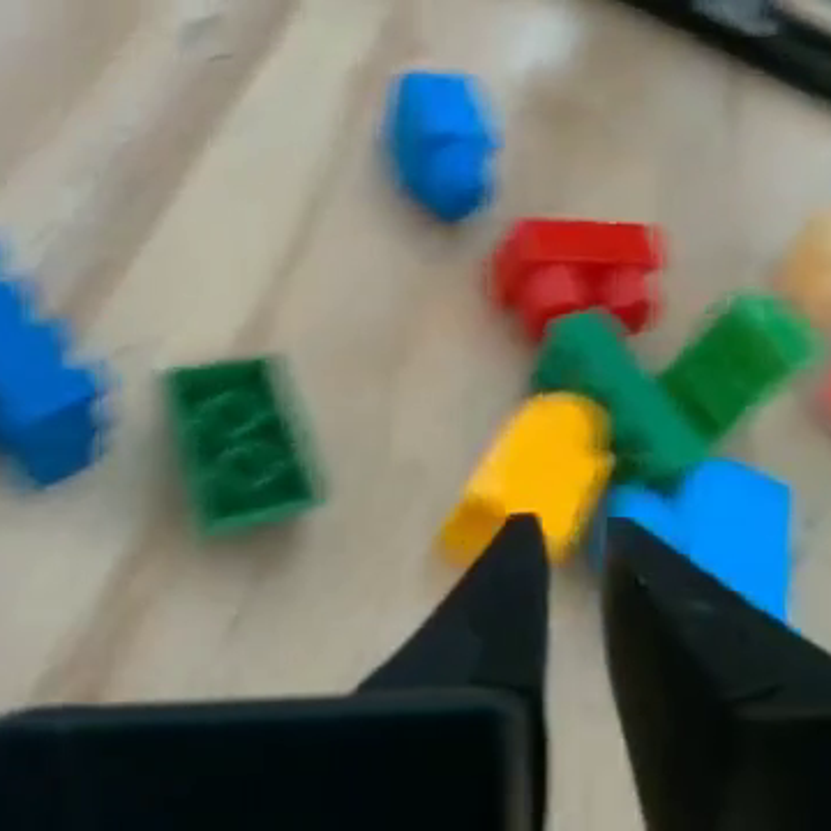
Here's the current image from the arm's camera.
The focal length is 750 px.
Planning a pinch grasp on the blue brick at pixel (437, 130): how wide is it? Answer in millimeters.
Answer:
~45 mm.
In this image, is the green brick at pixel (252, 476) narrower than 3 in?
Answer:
Yes.
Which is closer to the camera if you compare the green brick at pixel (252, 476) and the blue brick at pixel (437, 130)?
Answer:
The green brick.
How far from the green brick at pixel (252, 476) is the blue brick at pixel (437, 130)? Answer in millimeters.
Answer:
~154 mm.
